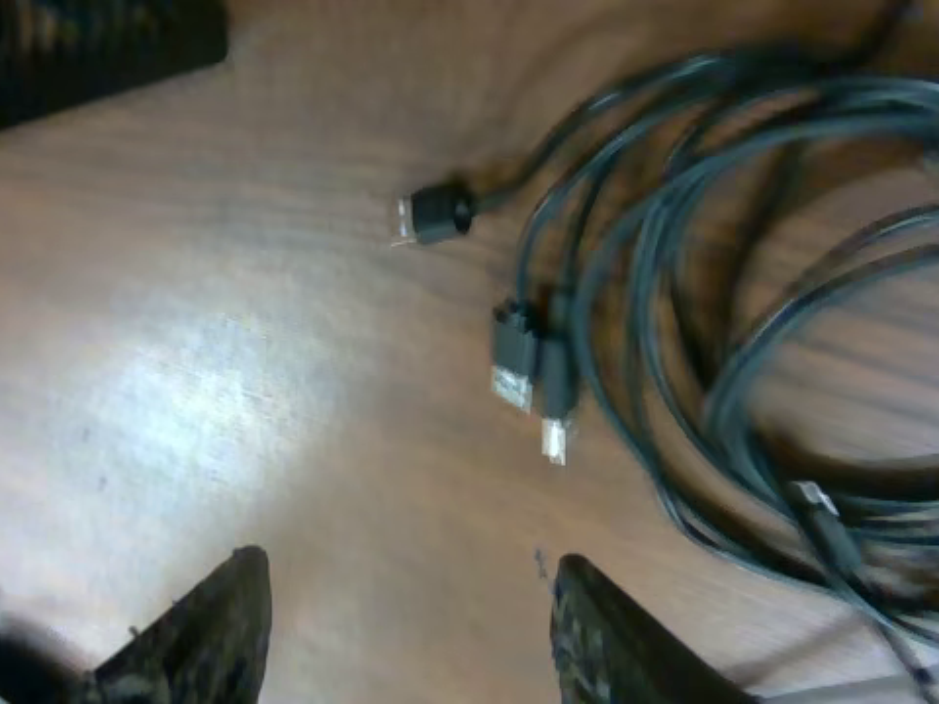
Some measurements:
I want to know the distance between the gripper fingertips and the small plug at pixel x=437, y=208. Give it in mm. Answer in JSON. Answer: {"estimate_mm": 112}
